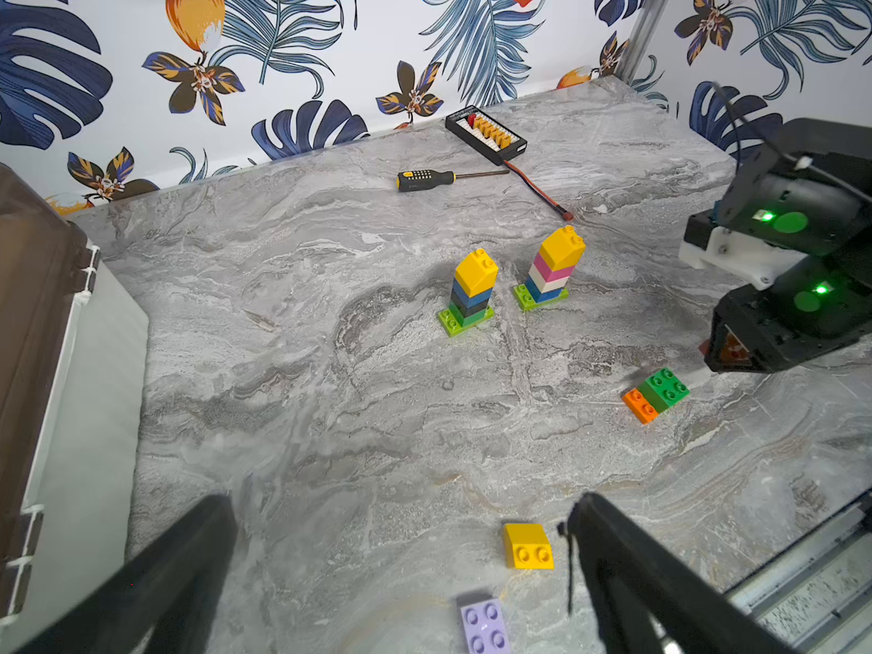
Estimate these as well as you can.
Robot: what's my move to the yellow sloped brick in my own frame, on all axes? right 10.4 cm, down 21.5 cm and forward 12.7 cm
